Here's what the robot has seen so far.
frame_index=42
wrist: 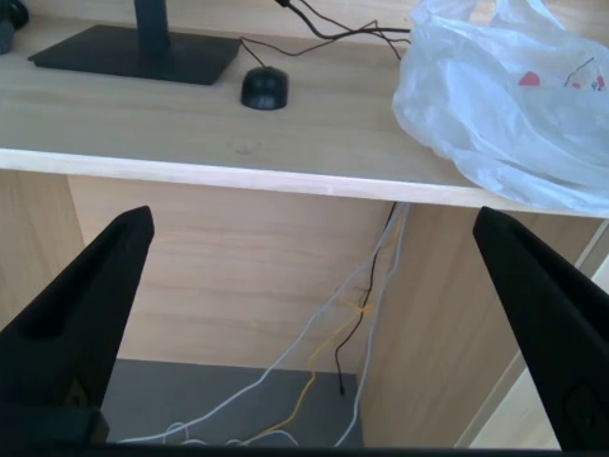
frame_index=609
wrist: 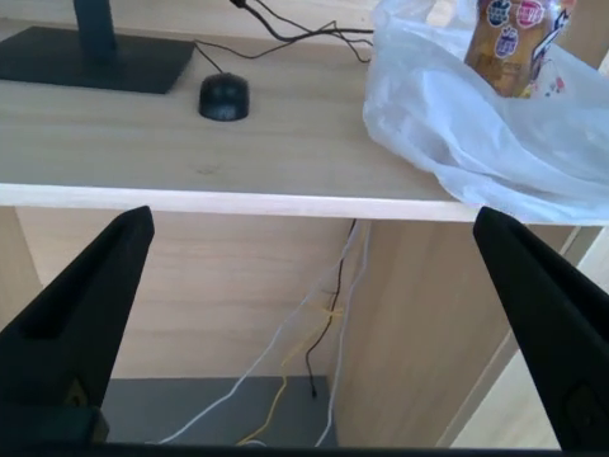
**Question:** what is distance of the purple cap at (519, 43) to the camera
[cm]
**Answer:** 31.8 cm

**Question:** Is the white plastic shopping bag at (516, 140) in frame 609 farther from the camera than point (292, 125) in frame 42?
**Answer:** No

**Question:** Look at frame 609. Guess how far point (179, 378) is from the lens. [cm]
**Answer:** 112.1 cm

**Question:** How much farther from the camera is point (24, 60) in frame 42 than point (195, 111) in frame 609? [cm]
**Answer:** 8.0 cm

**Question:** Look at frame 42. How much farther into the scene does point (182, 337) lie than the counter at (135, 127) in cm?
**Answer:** 73.9 cm

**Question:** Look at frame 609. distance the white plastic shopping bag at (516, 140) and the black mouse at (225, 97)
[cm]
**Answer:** 26.3 cm

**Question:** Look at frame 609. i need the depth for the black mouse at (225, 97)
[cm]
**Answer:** 41.0 cm

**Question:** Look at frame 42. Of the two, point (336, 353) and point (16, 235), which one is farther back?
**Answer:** Point (336, 353)

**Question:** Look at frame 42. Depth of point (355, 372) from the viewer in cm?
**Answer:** 117.6 cm

